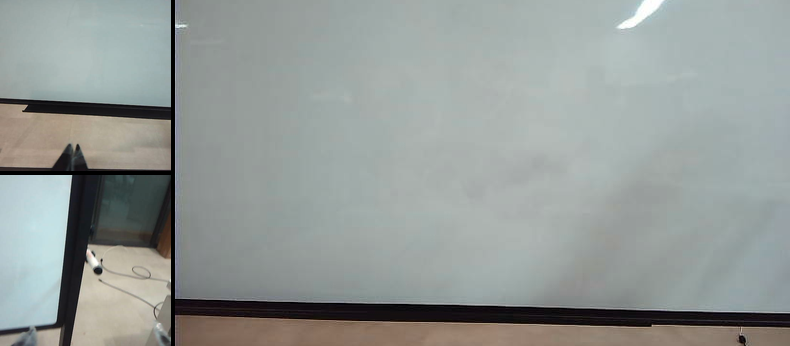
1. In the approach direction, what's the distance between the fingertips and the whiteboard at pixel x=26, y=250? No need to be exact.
19 centimeters
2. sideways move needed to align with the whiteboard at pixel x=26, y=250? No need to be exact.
left 13 centimeters
